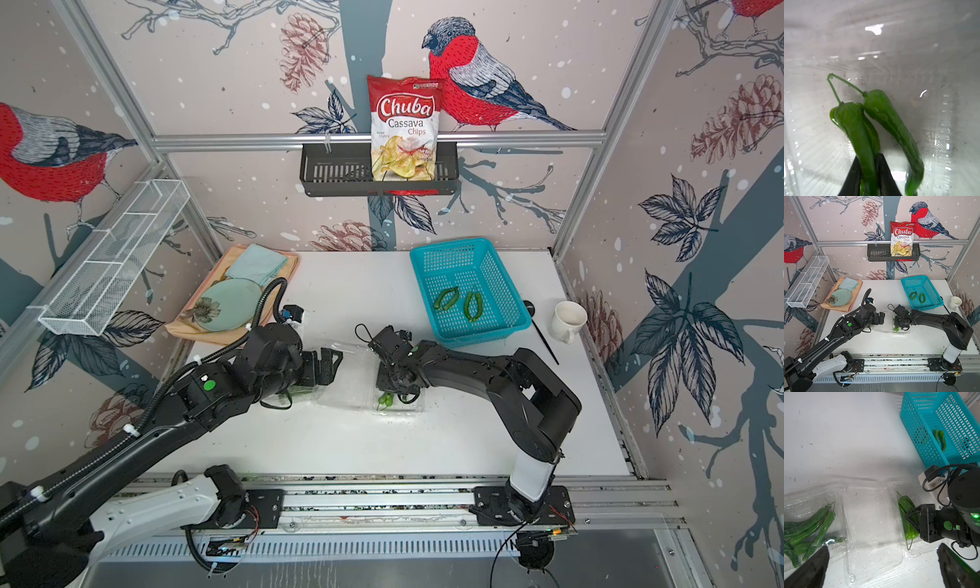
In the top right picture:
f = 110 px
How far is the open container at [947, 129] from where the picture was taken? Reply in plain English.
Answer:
It's roughly 10.1 cm from the lens.
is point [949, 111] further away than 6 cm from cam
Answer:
yes
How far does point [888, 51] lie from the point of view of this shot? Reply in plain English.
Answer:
9.6 cm or so.
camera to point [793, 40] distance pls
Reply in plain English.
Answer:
That's 10.7 cm.
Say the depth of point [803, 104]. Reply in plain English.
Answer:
The camera is 12.0 cm from point [803, 104].
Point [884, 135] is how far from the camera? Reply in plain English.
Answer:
Maybe 11.2 cm.
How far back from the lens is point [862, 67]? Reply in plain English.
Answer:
About 10.2 cm from the camera.
